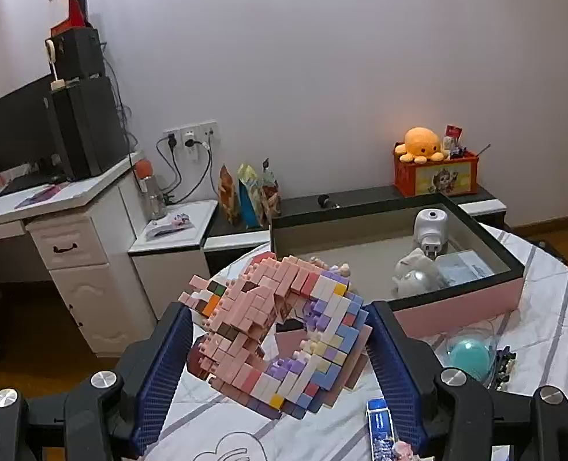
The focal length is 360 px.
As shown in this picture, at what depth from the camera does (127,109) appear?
4.605 ft

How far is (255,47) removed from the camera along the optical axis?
1305mm

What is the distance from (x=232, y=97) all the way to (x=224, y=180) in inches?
14.09

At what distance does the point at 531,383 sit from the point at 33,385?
1.724 m

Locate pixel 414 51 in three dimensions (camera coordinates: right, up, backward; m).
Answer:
(0.557, 0.751, -1.300)

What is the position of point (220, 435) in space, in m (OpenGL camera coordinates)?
(-0.055, -0.185, -0.278)

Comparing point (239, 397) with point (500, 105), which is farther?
point (500, 105)

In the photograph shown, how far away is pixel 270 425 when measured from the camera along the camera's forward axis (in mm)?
285

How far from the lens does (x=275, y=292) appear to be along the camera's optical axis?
0.113m

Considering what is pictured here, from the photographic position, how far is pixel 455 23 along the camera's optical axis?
123.2 cm

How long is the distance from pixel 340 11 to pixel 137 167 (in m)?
1.067

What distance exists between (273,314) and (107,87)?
1.492 metres

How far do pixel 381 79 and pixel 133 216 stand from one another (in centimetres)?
117.3

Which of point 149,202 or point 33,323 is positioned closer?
point 149,202

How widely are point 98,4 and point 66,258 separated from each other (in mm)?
1109

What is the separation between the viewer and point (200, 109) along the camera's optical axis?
4.642 ft

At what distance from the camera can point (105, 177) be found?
3.836ft

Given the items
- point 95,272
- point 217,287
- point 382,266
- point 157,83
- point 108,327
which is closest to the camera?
point 217,287

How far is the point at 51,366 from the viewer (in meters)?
1.299

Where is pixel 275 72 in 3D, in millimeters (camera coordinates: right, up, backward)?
(-34, 641, -1353)

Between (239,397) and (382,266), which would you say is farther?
(382,266)

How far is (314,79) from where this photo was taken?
4.479 feet

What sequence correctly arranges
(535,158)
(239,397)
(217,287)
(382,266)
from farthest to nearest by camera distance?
1. (535,158)
2. (382,266)
3. (217,287)
4. (239,397)
